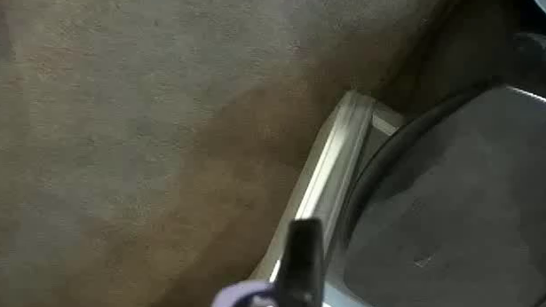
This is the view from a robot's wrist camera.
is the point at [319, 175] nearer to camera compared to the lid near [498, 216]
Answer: Nope
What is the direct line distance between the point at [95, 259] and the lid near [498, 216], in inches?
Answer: 51.7 inches
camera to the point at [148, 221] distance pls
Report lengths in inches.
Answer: 65.9 inches
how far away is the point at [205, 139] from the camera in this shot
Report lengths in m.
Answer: 1.492 meters
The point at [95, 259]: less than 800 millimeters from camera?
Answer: Nope
